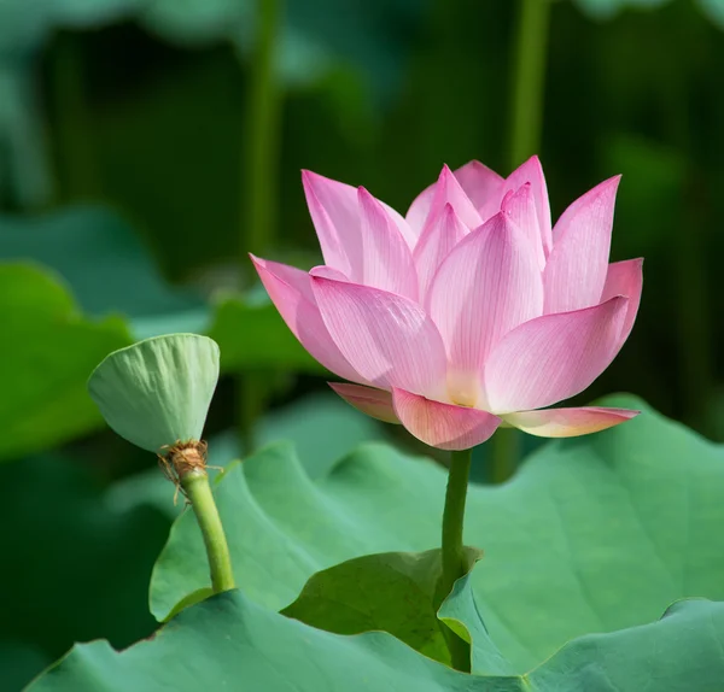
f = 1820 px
### Measured side to side, is the pink lotus flower at pixel 462,305 larger than 40 centimetres? Answer in JSON.
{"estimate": false}

### Before the grasp: does the green seed pod at pixel 157,390 fit within a 10 centimetres grip aperture? Answer in JSON.
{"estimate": true}

### distance camera the green plant stalk at pixel 456,546
Report lengths in centimetres. Answer in JSON.
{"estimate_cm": 94.9}

